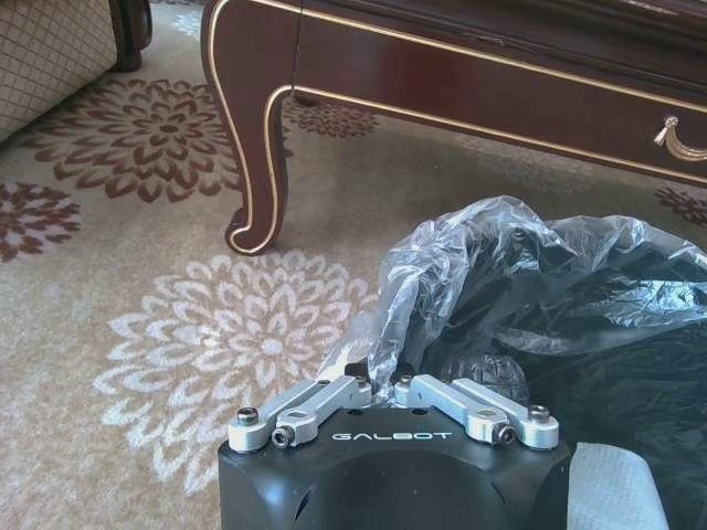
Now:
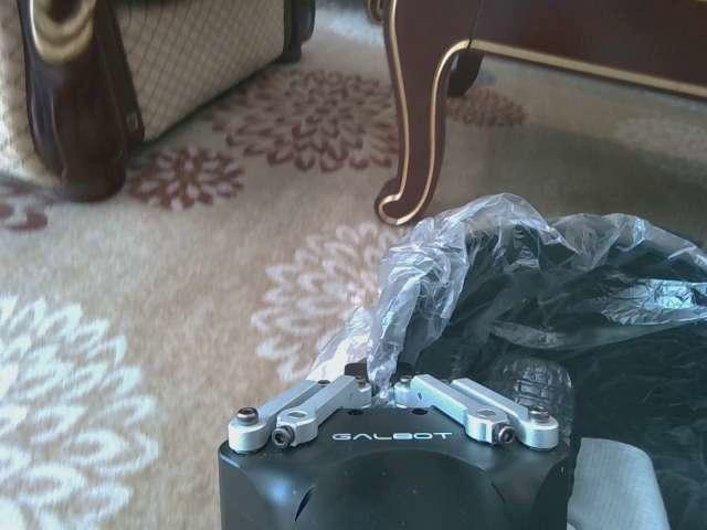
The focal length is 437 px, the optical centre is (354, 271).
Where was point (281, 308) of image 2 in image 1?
[128, 365]
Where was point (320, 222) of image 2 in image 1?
[169, 260]
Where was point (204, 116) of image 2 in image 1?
[24, 143]
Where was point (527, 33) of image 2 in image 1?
[344, 80]
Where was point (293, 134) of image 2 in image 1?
[135, 158]
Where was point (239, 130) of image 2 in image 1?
[69, 158]
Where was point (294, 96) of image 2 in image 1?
[134, 112]
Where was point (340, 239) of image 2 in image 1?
[192, 276]
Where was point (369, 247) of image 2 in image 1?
[222, 283]
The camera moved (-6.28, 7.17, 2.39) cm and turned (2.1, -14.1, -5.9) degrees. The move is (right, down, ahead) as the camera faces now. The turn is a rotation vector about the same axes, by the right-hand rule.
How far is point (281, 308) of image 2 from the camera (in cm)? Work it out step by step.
Same point in image 1: (128, 365)
Lens distortion: small
Without the rotation = (128, 365) rotated by (-2.1, 14.1, 5.9) degrees = (242, 356)
Parallax in y = 356 − 308 = 48 px
Pixels from centre = 356 − 271 = 85 px
Depth = (focal length × move down − pixels from centre × move ahead) / parallax = (437 × 7.17 − 85 × 2.39) / 48 = (3133.29 − 203.15) / 48 = 2930.14 / 48 = 61.0 cm
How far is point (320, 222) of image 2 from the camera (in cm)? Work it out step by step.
Same point in image 1: (169, 260)
Lens distortion: small
Without the rotation = (169, 260) rotated by (-2.1, 14.1, 5.9) degrees = (287, 264)
Parallax in y = 264 − 222 = 42 px
Pixels from centre = 264 − 271 = -7 px
Depth = (focal length × move down − pixels from centre × move ahead) / parallax = (437 × 7.17 − (-7) × 2.39) / 42 = (3133.29 − (-16.73)) / 42 = 3150.02 / 42 = 75.0 cm
